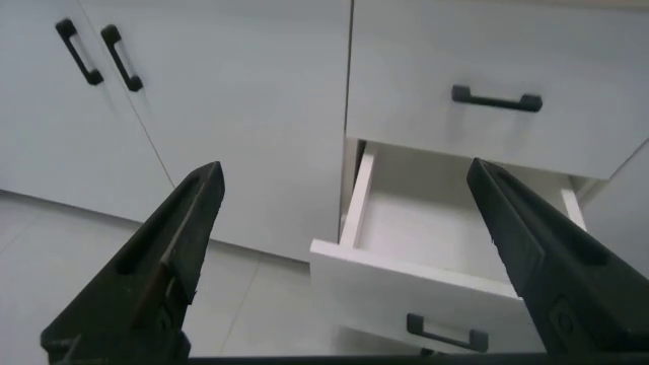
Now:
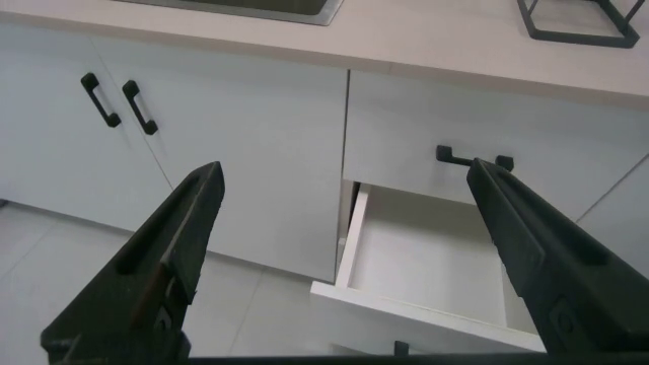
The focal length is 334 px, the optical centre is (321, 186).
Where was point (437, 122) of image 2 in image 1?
[454, 53]
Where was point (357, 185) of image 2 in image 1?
[362, 144]
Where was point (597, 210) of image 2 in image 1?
[640, 160]
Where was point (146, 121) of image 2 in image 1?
[130, 76]
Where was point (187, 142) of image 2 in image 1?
[174, 102]
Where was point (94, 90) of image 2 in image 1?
[72, 39]
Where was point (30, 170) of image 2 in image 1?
[12, 149]
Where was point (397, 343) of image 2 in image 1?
[409, 316]
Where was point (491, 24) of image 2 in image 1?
out of view
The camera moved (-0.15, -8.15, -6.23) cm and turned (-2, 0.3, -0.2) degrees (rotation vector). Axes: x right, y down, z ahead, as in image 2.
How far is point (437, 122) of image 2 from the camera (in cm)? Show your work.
Match in image 1: (454, 53)
Lens distortion: small
Without the rotation = (454, 53) rotated by (2, -0.3, 0.2) degrees = (454, 40)
Shift in y = 40 − 122 = -82 px
Pixels from centre = 40 − 186 = -146 px
Depth = (focal length × move down − pixels from centre × move ahead) / shift = (334 × (-8.15) − (-146) × (-6.23)) / (-82) = (-2722.1 − 909.58) / (-82) = -3631.68 / (-82) = 44.3 cm
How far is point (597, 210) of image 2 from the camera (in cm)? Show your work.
Match in image 1: (640, 160)
Lens distortion: small
Without the rotation = (640, 160) rotated by (2, -0.3, 0.2) degrees = (638, 150)
Shift in y = 150 − 210 = -60 px
Pixels from centre = 150 − 186 = -36 px
Depth = (focal length × move down − pixels from centre × move ahead) / shift = (334 × (-8.15) − (-36) × (-6.23)) / (-60) = (-2722.1 − 224.28) / (-60) = -2946.38 / (-60) = 49.1 cm
